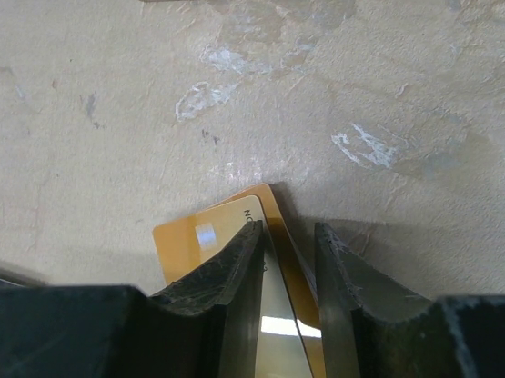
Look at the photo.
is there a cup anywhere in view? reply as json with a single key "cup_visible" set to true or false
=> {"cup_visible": false}
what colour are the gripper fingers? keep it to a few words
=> black
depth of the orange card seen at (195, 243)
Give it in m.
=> 0.163 m
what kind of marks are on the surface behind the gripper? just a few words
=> pale scuffs and smudges
